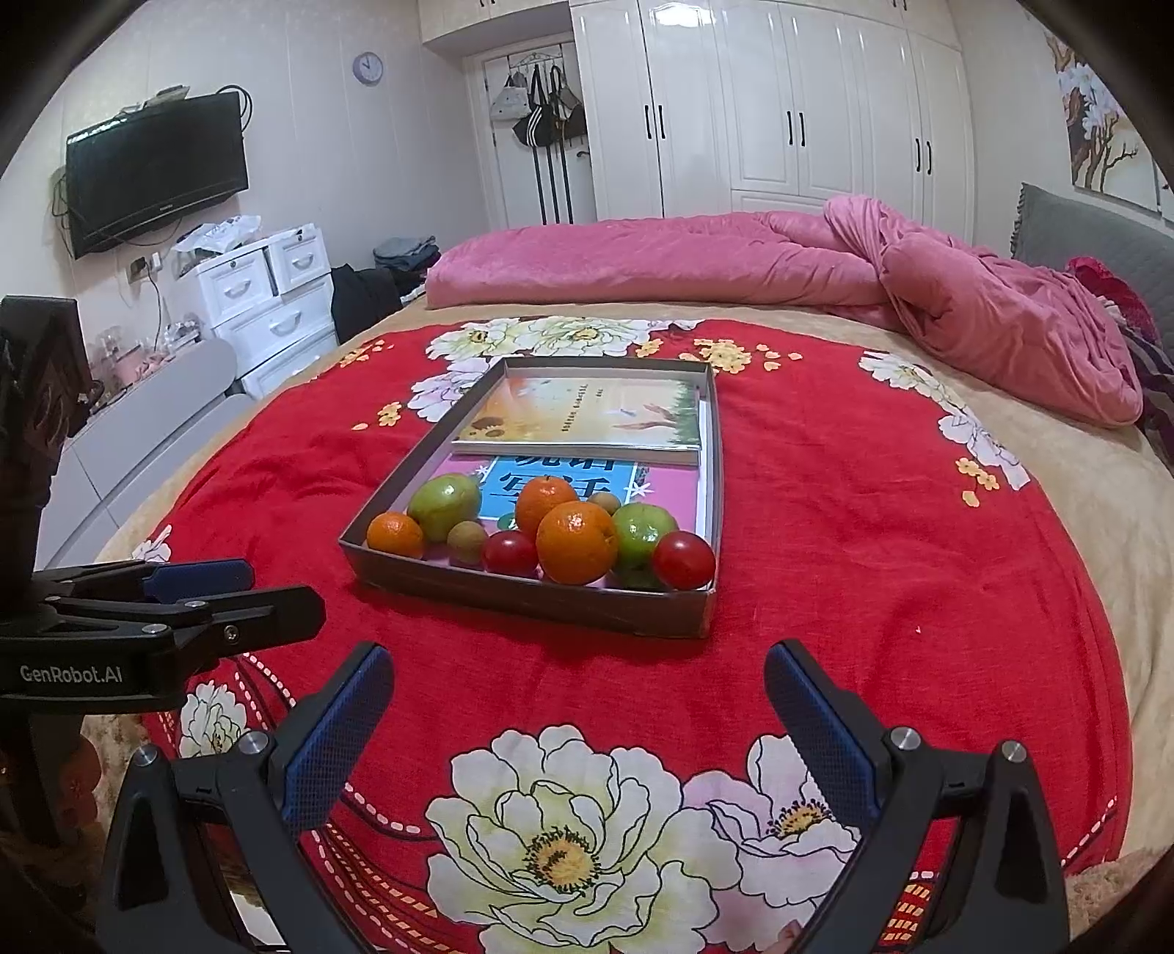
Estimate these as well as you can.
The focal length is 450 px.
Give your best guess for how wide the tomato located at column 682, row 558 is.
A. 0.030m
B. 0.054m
A.
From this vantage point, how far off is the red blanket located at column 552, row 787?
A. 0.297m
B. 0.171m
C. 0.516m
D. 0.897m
B.
